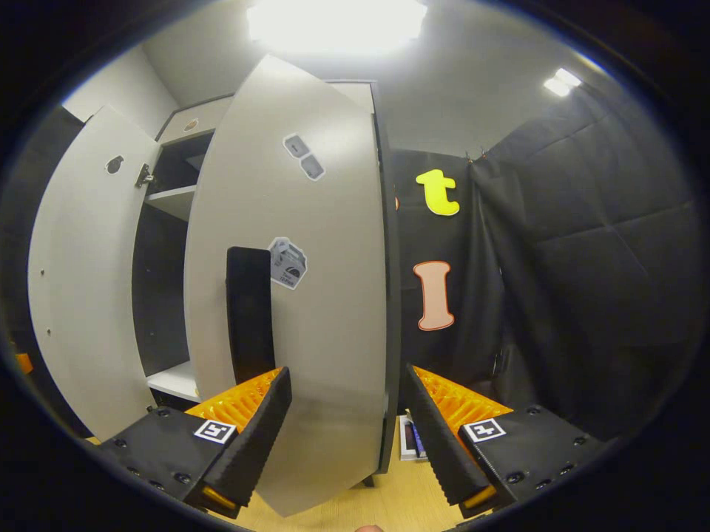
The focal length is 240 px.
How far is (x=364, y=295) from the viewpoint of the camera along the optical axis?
30.3cm

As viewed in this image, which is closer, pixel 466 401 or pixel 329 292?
pixel 466 401

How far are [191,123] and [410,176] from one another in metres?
0.950

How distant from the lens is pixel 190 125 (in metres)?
0.340

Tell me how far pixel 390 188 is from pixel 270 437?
0.350 metres

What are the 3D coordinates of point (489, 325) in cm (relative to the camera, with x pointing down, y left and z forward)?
(29.7, -60.2, 89.8)

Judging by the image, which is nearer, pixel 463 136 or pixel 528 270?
pixel 528 270

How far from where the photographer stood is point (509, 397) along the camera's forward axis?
705 millimetres

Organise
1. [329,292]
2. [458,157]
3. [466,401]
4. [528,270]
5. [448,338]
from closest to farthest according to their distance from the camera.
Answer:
[466,401] < [329,292] < [528,270] < [448,338] < [458,157]

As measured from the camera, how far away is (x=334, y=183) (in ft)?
1.024

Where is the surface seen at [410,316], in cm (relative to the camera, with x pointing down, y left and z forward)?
(23.0, -22.5, 90.5)

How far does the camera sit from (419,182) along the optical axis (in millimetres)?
1030

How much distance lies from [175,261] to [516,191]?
4.039ft

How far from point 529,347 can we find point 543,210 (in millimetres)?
595

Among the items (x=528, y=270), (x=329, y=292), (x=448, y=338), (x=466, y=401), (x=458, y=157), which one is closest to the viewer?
(x=466, y=401)

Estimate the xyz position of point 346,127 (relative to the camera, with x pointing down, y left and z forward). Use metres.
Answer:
(-0.269, 0.012, 0.337)

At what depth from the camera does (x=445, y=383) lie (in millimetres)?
113

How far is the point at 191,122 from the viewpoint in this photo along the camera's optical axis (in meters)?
0.342

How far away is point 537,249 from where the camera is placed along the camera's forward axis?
0.691 meters

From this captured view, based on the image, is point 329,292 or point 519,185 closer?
point 329,292

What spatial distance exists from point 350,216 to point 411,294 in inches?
26.97

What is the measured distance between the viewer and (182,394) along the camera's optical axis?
29.0 centimetres

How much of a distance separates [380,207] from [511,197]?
838 millimetres
